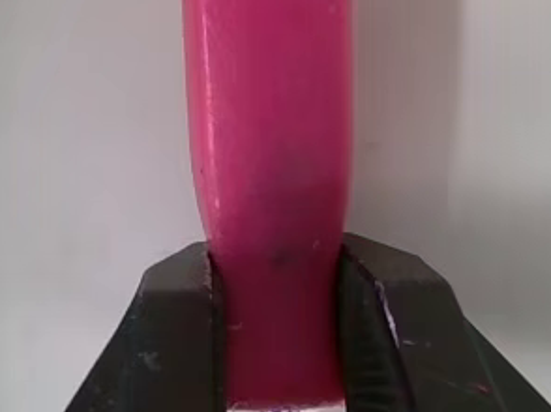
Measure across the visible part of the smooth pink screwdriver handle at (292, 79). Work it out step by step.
Physical size ≈ 1.9 cm
Endpoints: (189, 81), (350, 78)
Size in the image = √((350 - 189)² + (81 - 78)²) = 161 px
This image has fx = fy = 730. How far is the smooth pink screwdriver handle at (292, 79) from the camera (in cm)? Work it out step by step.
Distance from the camera = focal length · physical size / size in the image = 730 · 1.9 / 161 = 8.6 cm
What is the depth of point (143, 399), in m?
0.07
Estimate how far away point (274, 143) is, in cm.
8.6
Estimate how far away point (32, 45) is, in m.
0.11
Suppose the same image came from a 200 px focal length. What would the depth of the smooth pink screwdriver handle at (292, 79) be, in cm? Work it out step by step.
Distance from the camera = focal length · physical size / size in the image = 200 · 1.9 / 161 = 2.4 cm
